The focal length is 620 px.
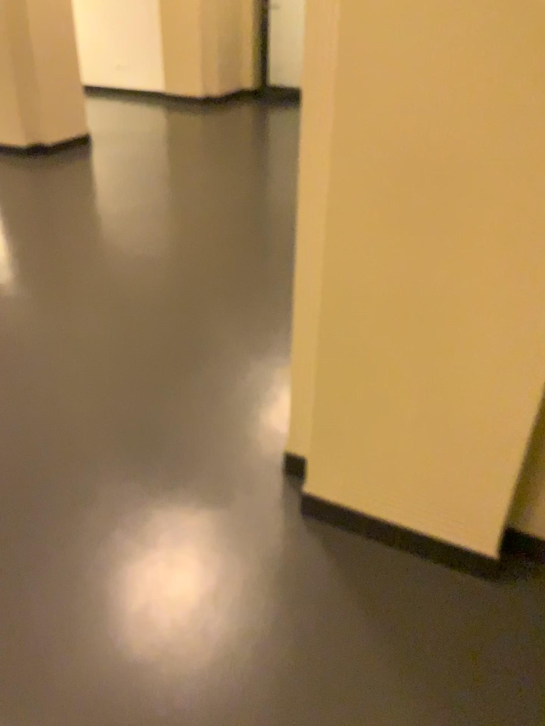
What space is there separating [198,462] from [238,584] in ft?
1.67

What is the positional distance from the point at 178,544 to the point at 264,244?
2.36 meters

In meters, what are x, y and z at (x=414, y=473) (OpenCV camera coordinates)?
(0.36, 0.30, 1.58)

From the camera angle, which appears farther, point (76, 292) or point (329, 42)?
point (76, 292)

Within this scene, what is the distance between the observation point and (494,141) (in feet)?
3.71

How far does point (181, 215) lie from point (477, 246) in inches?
127

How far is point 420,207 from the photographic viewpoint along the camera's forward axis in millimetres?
1249

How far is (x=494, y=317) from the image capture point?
4.22ft

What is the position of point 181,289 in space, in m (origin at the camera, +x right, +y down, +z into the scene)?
(-0.46, -0.34, 3.20)

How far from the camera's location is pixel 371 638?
152cm

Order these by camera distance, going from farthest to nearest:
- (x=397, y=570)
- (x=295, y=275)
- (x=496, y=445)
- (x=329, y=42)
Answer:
1. (x=397, y=570)
2. (x=295, y=275)
3. (x=496, y=445)
4. (x=329, y=42)

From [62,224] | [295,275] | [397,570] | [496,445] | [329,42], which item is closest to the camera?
[329,42]

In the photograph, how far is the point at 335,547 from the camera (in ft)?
5.76

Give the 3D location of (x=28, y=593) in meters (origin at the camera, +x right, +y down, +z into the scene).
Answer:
(-0.63, 0.62, 1.62)

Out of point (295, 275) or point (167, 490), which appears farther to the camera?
point (167, 490)

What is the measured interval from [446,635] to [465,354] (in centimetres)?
72

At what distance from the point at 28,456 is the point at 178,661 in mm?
927

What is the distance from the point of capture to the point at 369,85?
1204mm

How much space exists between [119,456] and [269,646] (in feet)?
2.80

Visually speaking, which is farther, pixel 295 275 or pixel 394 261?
pixel 295 275

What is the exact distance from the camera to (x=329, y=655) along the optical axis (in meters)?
1.48

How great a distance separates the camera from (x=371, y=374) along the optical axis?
58.7 inches

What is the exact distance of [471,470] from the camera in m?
1.49
